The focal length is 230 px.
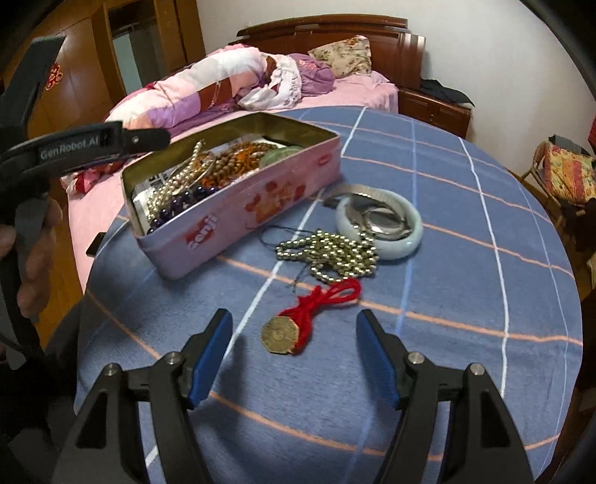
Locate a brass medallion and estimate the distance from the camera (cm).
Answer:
(277, 334), 12.9 cm

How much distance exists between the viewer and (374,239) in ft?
0.495

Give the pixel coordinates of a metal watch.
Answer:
(380,217)

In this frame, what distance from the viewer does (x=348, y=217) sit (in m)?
0.168

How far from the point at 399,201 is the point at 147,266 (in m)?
0.221

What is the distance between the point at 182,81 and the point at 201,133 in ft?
2.588

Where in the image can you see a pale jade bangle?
(415, 238)

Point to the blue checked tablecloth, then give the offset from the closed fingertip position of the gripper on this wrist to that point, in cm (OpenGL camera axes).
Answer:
(466, 260), offset (14.4, 3.1, -1.9)

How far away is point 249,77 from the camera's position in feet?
2.580

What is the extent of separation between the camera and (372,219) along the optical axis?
0.571 ft

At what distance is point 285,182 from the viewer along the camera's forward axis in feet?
0.584

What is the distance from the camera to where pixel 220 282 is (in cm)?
15.7

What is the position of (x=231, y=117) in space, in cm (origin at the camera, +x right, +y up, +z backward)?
(-25.3, 58.3, -82.3)

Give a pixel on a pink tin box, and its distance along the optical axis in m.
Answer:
[238, 212], 0.163 m

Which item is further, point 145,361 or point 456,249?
point 456,249

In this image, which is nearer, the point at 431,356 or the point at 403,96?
the point at 431,356

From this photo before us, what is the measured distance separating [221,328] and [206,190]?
0.472 feet

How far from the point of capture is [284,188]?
0.593 feet

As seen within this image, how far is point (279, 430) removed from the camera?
0.094 m

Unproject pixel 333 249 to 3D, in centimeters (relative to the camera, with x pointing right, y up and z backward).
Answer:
(2.9, 0.3, -15.4)

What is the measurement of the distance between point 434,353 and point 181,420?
137 mm

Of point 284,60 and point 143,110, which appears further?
point 284,60
